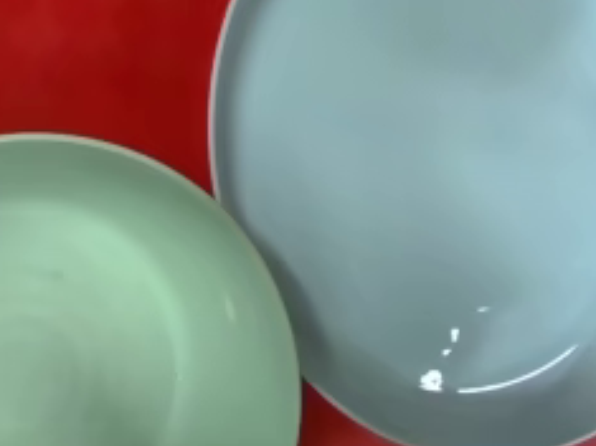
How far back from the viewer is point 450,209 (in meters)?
0.269

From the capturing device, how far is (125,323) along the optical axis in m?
0.224

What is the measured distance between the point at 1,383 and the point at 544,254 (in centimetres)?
17.6

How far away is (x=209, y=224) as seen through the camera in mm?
198

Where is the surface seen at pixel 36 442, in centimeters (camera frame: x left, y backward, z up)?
(7.0, -21.1, -5.9)

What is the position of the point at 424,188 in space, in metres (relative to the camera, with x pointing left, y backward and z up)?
(-0.037, -0.265, 0.011)

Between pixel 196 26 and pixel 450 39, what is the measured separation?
82mm

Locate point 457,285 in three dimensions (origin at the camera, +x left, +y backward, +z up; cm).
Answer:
(-4.8, -27.0, -1.9)

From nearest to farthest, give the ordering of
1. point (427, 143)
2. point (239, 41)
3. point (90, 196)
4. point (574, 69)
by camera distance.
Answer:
1. point (90, 196)
2. point (239, 41)
3. point (427, 143)
4. point (574, 69)

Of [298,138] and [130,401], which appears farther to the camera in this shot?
[298,138]

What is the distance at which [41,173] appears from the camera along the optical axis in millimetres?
193

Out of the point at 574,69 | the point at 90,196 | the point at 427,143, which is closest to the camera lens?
the point at 90,196

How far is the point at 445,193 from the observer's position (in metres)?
0.268

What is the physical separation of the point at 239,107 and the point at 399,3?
6.3 cm

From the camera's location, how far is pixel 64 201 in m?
0.210

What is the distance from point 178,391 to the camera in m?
0.226

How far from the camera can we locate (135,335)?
22.5 centimetres

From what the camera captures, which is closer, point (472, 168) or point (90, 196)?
point (90, 196)

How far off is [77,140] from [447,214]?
13.2 centimetres

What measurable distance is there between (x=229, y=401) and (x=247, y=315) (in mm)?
24

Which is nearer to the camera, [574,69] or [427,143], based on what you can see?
[427,143]

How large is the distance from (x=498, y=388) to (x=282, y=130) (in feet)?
0.345

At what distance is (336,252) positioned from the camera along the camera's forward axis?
9.90 inches
